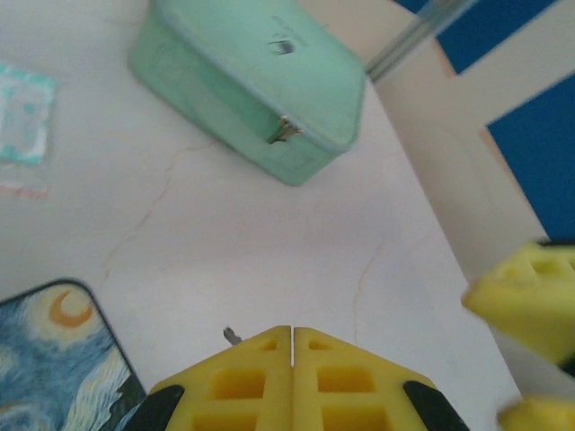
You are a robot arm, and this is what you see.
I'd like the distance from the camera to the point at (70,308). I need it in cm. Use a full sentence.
The point at (70,308) appears at a camera distance of 18.7 cm.
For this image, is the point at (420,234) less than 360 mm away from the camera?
no
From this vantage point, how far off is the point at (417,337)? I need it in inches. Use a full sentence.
Along the camera's viewing axis, the point at (417,337) is 18.3 in out.
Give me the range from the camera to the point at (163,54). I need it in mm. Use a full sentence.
The camera is separated from the point at (163,54) by 340 mm.
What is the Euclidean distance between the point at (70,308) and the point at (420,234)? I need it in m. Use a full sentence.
The segment joining the point at (70,308) and the point at (420,234) has a length of 0.518 m.
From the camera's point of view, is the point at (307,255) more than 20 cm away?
yes
